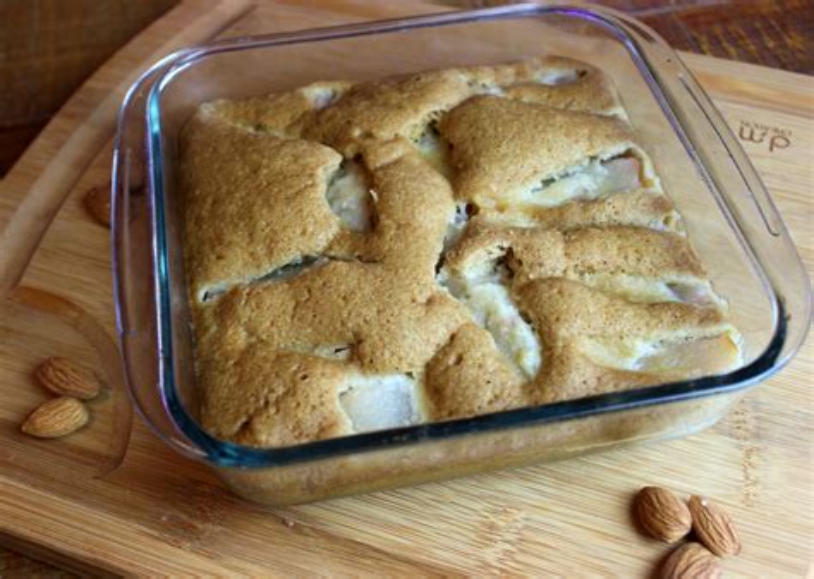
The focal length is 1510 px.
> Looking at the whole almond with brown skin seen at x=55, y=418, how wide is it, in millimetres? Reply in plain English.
The physical width of the whole almond with brown skin seen at x=55, y=418 comes out to 13 mm.
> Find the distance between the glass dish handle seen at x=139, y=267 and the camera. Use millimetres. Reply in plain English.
The scene depth at the glass dish handle seen at x=139, y=267 is 557 mm.
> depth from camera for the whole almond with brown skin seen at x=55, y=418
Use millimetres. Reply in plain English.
As far as I can tell, the whole almond with brown skin seen at x=55, y=418 is 547 mm from the camera.
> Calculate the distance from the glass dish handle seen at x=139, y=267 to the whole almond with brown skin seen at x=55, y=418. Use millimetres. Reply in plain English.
A straight line from the glass dish handle seen at x=139, y=267 to the whole almond with brown skin seen at x=55, y=418 would be 63 mm long.
